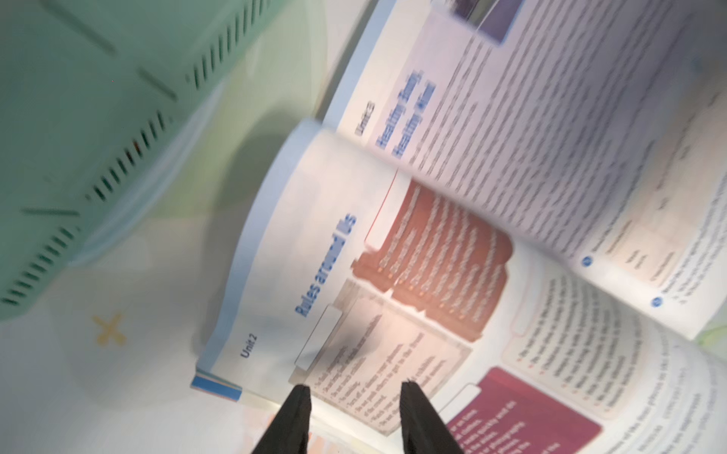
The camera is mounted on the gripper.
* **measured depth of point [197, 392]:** 16.4cm
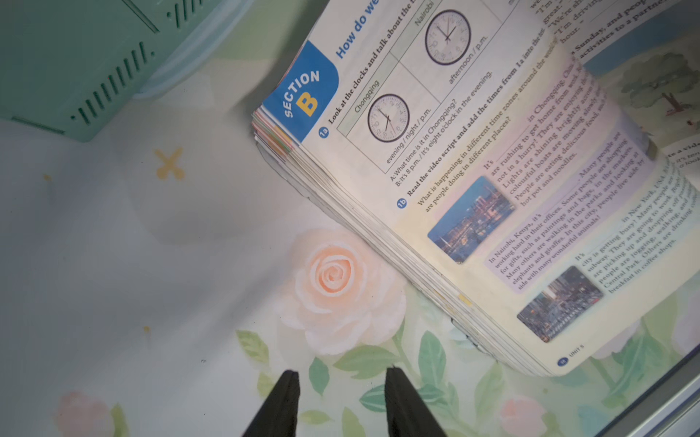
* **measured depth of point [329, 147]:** 15.0cm
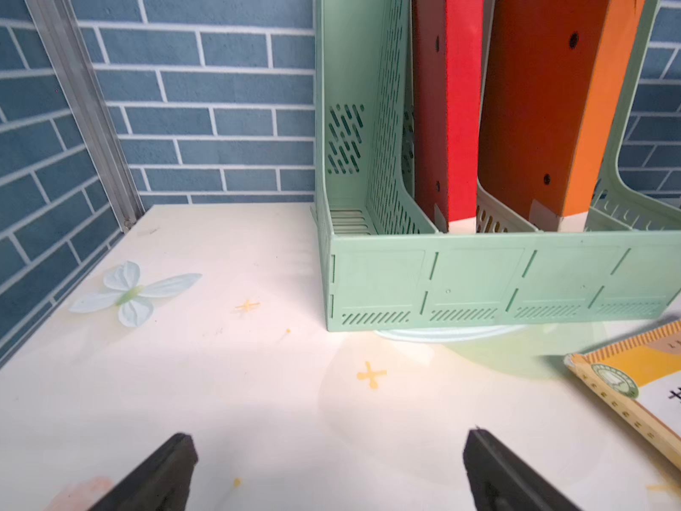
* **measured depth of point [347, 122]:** 39.4cm
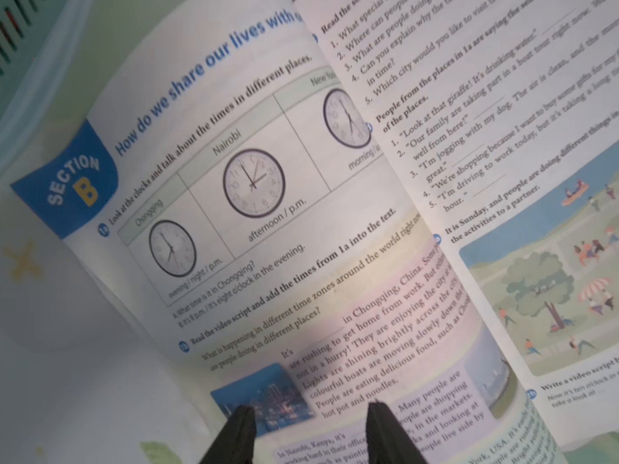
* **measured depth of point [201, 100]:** 10.7cm
